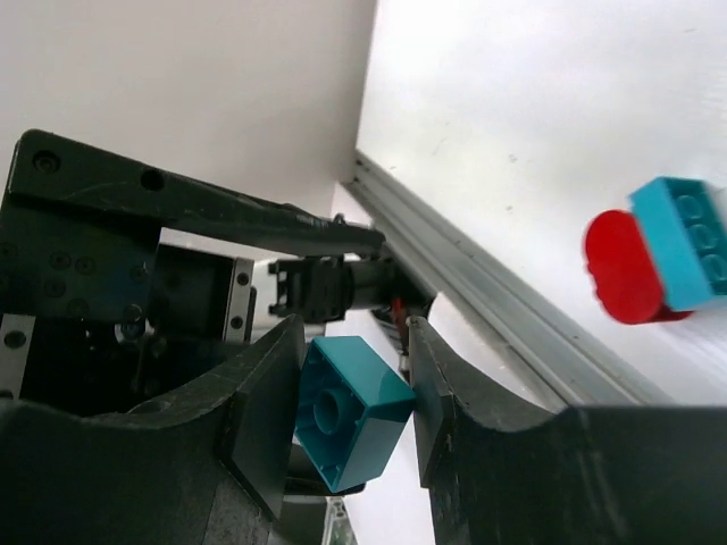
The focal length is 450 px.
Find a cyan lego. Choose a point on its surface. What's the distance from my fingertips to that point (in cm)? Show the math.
Where the fingertips would meet: pixel (355, 326), depth ≈ 14.9 cm
Cyan lego: pixel (354, 405), depth ≈ 12.9 cm
Ahead = object depth - fingertip depth = 12.9 - 14.9 = -2.0 cm
Right of the fingertips ≈ 0.1 cm
Down from the fingertips ≈ 2.0 cm
Distance = sqrt(ahead^2 + right^2 + down^2) = sqrt((-2.0)^2 + 0.1^2 + 2.0^2) = 2.8 cm
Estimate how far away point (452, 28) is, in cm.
44.0
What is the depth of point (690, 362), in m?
0.229
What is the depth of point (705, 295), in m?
0.194
